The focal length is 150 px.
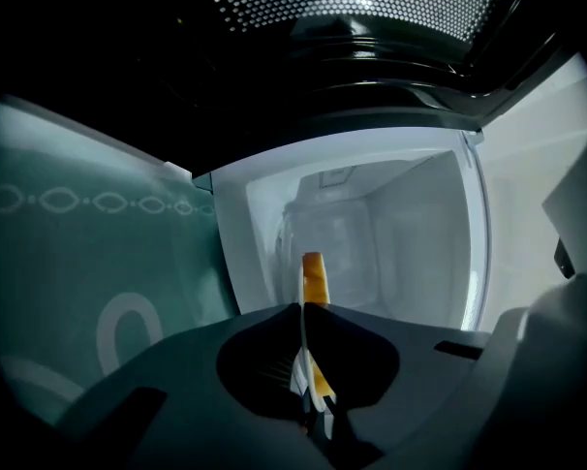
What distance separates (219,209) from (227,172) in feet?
0.093

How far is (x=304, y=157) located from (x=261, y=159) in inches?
1.18

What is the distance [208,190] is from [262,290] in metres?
0.088

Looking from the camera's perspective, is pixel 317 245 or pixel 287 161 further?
pixel 317 245

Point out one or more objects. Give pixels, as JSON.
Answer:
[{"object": "microwave", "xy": [394, 231]}, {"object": "door", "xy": [95, 280]}]

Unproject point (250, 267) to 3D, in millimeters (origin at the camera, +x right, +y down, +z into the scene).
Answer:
(-32, 25, 106)

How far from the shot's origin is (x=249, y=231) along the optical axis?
4.05 inches

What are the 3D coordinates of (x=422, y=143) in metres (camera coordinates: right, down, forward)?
(0.098, -0.070, 0.077)

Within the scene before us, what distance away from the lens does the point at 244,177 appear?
0.100 m

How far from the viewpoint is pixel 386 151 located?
0.085m

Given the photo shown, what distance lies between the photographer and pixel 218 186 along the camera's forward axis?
10.2cm

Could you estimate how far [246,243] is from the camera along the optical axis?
10.4 centimetres

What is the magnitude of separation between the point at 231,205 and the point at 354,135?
0.326ft

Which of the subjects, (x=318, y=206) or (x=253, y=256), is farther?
(x=318, y=206)

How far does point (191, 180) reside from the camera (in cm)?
8.9

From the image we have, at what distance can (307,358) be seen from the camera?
0.310 feet

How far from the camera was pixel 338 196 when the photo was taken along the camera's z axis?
1.030 ft
